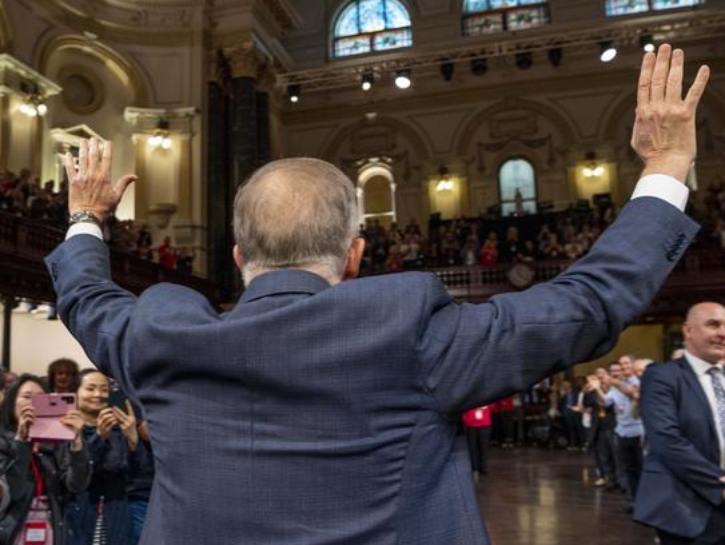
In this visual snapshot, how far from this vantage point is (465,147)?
2234 cm

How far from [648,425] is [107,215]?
2.88m

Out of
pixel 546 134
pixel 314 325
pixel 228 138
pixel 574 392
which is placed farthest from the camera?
pixel 546 134

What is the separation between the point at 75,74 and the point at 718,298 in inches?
620

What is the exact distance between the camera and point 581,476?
35.4 ft

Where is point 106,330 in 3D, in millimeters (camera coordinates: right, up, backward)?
(-499, -113, -1365)

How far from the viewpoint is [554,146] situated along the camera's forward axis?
21.7 metres

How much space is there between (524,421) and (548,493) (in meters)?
7.36

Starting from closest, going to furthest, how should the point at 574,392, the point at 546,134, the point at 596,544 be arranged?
1. the point at 596,544
2. the point at 574,392
3. the point at 546,134

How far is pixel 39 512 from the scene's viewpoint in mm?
3575

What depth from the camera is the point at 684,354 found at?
146 inches

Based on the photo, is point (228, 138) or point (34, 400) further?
point (228, 138)

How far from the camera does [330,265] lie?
131 cm

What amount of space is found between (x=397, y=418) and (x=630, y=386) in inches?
275

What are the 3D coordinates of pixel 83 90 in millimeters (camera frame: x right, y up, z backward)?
(-6891, 4502, -17259)

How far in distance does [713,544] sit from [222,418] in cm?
294

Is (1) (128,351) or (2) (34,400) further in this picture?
(2) (34,400)

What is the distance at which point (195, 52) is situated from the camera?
60.3ft

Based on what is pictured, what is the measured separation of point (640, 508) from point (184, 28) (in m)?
17.8

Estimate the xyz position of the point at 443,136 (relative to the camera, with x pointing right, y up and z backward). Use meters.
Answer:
(2.57, 4.28, -22.47)

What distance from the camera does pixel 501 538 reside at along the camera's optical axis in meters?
6.48

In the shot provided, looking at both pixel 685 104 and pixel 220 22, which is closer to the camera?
pixel 685 104

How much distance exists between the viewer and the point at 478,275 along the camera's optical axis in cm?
1705
